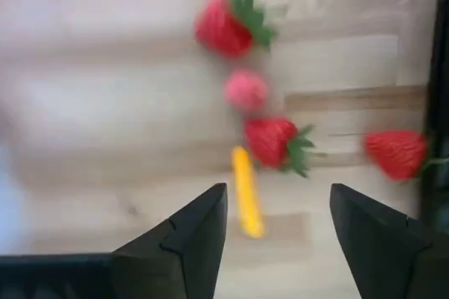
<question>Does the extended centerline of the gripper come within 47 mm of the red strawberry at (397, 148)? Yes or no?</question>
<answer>No.</answer>
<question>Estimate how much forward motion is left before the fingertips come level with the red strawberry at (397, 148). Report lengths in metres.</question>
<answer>Around 0.061 m to go.</answer>
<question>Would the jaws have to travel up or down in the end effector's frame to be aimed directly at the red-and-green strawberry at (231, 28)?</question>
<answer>Go up.</answer>
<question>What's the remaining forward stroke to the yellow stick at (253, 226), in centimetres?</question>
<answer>Around 6.6 cm forward.</answer>
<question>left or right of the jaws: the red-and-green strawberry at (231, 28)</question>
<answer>Left!</answer>
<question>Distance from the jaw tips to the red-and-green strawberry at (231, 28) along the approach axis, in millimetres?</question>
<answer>Around 59 mm to go.</answer>
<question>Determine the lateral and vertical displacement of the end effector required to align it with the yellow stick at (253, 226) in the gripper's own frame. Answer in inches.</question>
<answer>Go 0.6 in left and 2.5 in down.</answer>
